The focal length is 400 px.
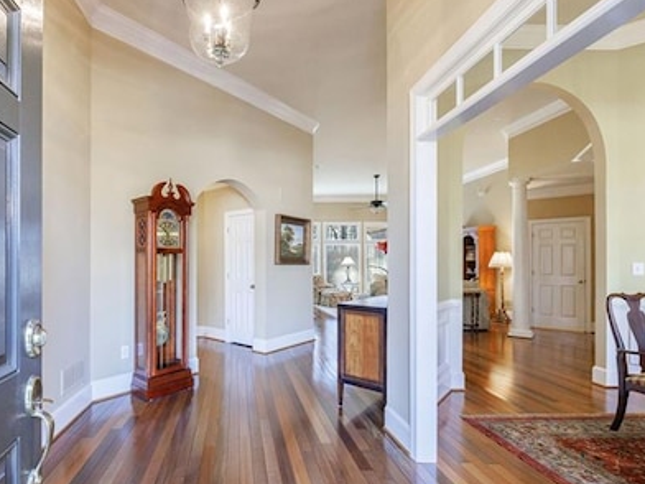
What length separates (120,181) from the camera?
339 centimetres

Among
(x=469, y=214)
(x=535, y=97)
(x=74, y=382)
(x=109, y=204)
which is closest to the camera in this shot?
(x=74, y=382)

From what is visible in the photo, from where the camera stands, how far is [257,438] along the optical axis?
2.64 metres

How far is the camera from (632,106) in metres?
4.78

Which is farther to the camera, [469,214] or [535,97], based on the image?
[469,214]

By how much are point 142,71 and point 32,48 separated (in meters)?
3.15

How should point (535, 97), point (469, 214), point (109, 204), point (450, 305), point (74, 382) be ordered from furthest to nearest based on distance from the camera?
point (469, 214) → point (535, 97) → point (450, 305) → point (109, 204) → point (74, 382)

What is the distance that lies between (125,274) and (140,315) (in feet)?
1.31

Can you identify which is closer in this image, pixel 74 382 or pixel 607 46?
pixel 74 382

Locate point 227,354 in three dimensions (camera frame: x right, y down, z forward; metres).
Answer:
(-1.25, 1.46, 5.01)

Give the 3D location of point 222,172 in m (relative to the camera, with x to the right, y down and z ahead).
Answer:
(-1.19, -0.81, 4.59)

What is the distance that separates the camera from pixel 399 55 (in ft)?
9.76

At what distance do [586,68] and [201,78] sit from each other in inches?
154

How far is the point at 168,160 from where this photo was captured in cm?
386

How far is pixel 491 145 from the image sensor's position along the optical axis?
7.95 meters

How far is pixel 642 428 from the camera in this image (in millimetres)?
3370

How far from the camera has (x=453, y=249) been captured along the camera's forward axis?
4266 mm

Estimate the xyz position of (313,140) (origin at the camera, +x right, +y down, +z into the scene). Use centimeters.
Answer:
(-23, -162, 672)

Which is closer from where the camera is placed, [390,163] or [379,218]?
[390,163]

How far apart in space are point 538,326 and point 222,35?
8.00 m

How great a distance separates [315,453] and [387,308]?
3.73 ft

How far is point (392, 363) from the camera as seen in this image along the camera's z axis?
116 inches

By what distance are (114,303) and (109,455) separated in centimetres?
141
